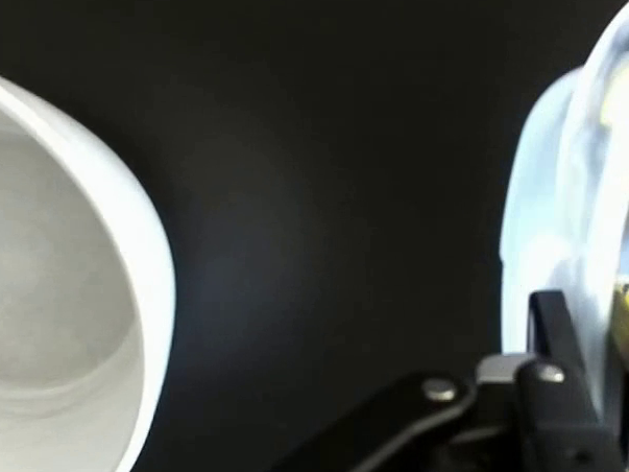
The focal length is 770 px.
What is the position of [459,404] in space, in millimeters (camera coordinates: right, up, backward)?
(22, -26, -115)

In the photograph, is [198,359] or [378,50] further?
[198,359]

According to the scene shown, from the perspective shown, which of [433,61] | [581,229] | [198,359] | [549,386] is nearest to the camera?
[549,386]

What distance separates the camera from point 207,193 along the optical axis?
0.289 metres

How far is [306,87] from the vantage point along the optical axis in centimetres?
27.3

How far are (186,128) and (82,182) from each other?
0.244 feet

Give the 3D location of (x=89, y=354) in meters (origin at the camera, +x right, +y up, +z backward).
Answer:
(-0.083, -0.045, -0.305)

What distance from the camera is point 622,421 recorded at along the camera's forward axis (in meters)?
0.133

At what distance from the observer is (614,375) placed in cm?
14.1

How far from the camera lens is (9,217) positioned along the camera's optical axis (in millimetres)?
303

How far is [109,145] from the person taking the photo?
294 mm

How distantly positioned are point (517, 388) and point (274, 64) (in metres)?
0.181

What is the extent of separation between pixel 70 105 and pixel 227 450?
0.142 meters

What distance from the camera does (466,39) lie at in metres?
0.257

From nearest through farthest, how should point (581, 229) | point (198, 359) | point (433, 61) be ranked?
1. point (581, 229)
2. point (433, 61)
3. point (198, 359)

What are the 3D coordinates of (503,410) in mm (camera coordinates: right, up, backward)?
(31, -29, -122)

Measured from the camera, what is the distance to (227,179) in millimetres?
286

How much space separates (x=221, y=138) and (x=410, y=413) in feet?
0.612

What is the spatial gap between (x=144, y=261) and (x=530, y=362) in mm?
135

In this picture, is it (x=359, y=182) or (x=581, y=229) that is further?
(x=359, y=182)

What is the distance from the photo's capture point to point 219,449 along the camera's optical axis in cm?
31.1

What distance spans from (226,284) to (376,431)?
7.49 inches

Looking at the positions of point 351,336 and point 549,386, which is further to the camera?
point 351,336
